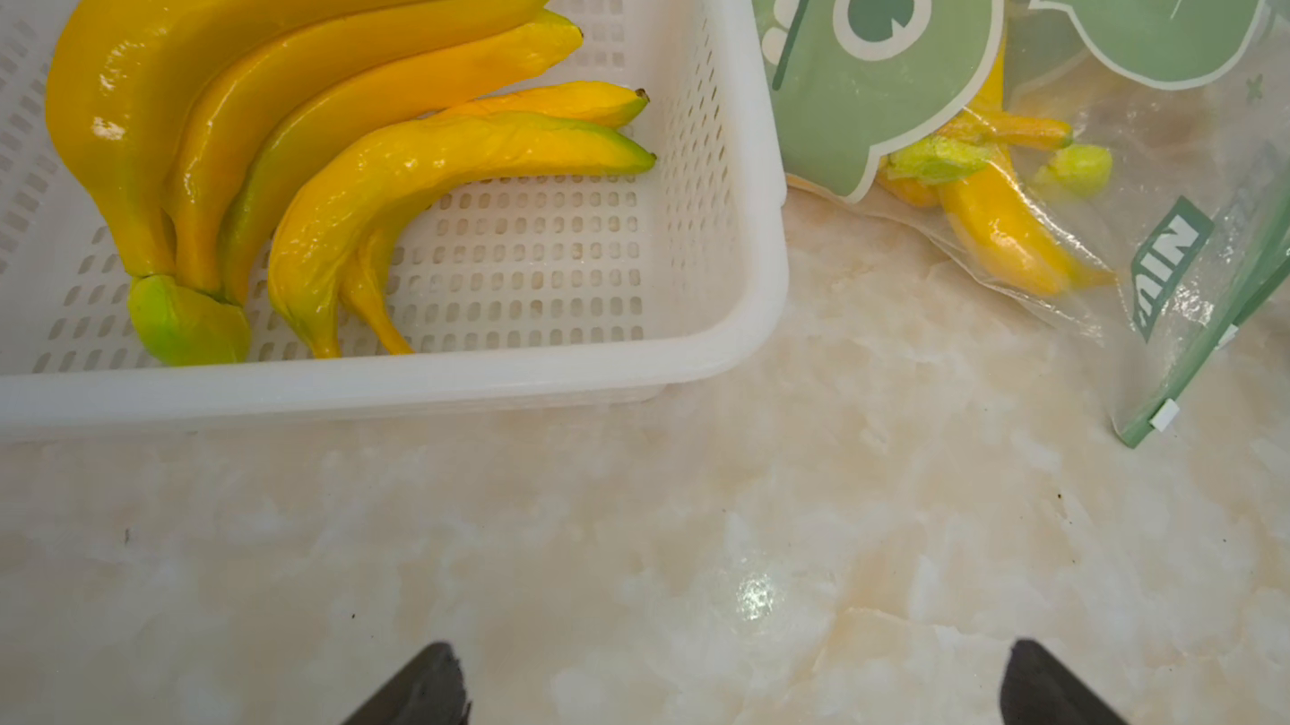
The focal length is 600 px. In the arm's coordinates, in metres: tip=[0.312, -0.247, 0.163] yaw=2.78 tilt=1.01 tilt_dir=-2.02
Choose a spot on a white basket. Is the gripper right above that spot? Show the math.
White basket: pixel (350, 394)
Spot straight below the gripper: (684, 700)
Offset right in the picture ≈ -0.098 m
Offset up in the picture ≈ 0.065 m
Picture right, in the arm's axes = (cos(yaw), sin(yaw)) = (cos(2.78), sin(2.78)) = (-0.935, 0.354)
Picture up, in the arm's axes = (-sin(yaw), cos(yaw)) = (-0.354, -0.935)
Move = offset right × picture right + offset up × picture up = -0.098 × (-0.935, 0.354) + 0.065 × (-0.354, -0.935) = (0.069, -0.095) m
Target = tip + move = (0.312, -0.247) + (0.069, -0.095) = (0.381, -0.342) m
Length of the move = √(0.069² + (-0.095)²) = 0.117 m
Lined up (within 0.02 m)? 0.117 ≥ 0.02, so no
